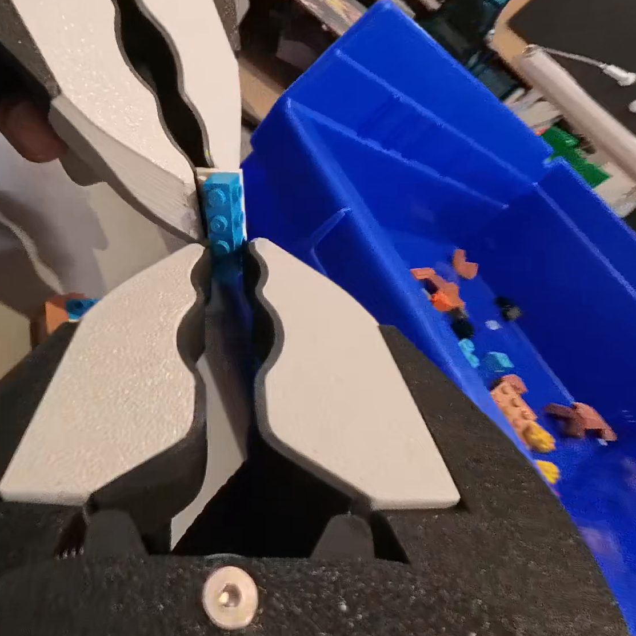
Find the distance between point (196, 402) and the camera. Answer in cm. Tell me briefly.
Point (196, 402) appears at a camera distance of 7.7 cm.
Work out how far point (336, 482) is from point (477, 524). Answer in cm. Tell me briefly.
In the real scene, point (336, 482) and point (477, 524) are separated by 1.9 cm, point to point.
Do you think point (477, 524) or point (147, 193) is closer to the camera? Tell me briefly.
The nearer to the camera, of point (477, 524) and point (147, 193), is point (477, 524).
Range to point (395, 223), in cm? Tell me briefly.
Looking through the camera, point (395, 223) is about 33.7 cm away.
Where along the depth axis is point (308, 209), counting from the camera, in cm? Tell me briefly.
Along the camera's viewing axis, point (308, 209) is 18.5 cm out.
is point (336, 482) further away than 10 cm from cam
No
